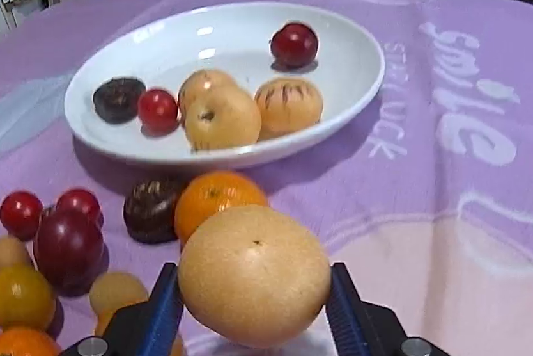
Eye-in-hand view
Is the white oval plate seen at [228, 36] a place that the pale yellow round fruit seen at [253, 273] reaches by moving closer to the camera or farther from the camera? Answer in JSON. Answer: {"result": "farther"}
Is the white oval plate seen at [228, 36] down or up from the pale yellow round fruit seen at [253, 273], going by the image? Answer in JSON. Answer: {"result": "up"}
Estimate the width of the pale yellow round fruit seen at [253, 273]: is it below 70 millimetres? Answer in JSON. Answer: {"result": true}
